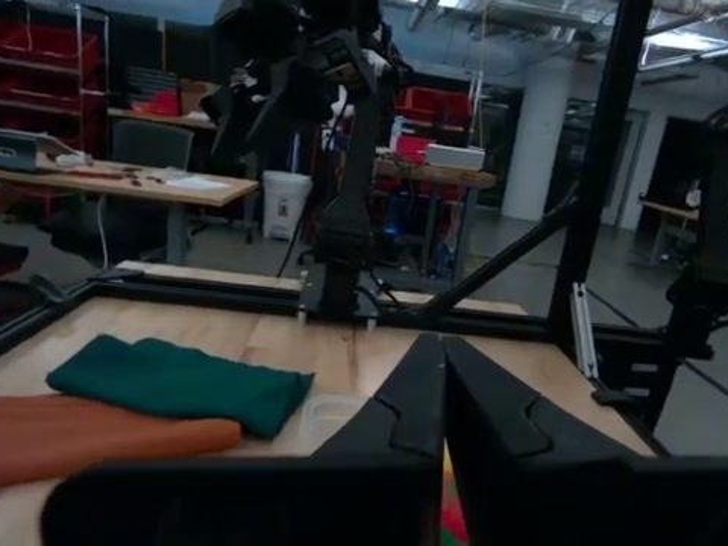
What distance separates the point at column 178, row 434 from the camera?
Approximately 1.5 feet.
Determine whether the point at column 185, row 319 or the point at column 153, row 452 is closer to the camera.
The point at column 153, row 452 is closer.
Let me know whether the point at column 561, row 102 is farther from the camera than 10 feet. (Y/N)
Y
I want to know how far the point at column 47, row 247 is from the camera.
It's about 11.2 feet away.
